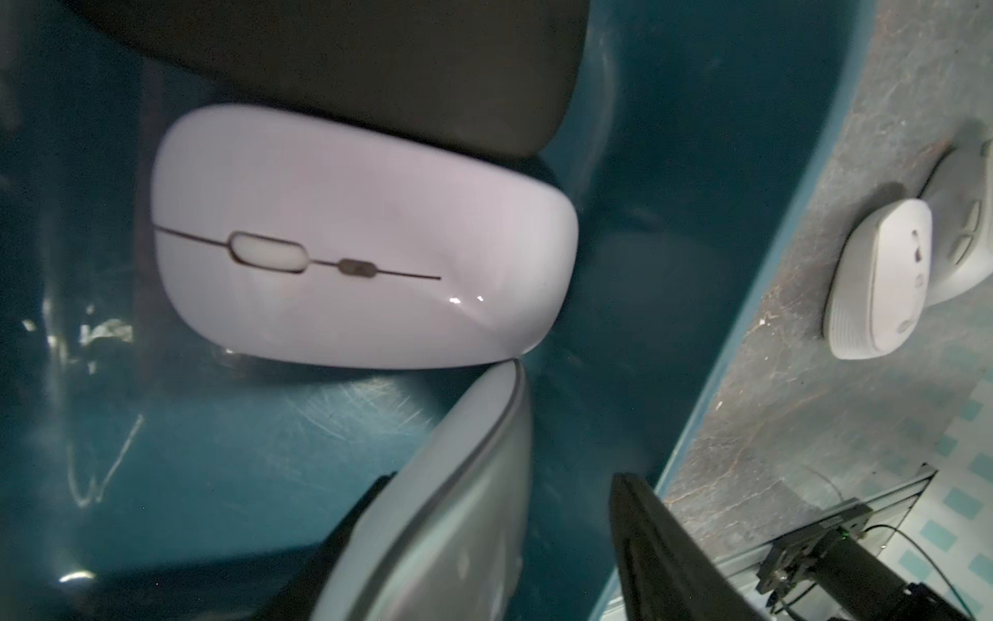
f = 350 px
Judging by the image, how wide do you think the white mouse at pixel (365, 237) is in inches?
2.2
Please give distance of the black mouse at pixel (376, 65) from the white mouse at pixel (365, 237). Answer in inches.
1.3
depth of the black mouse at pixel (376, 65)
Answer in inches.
2.8
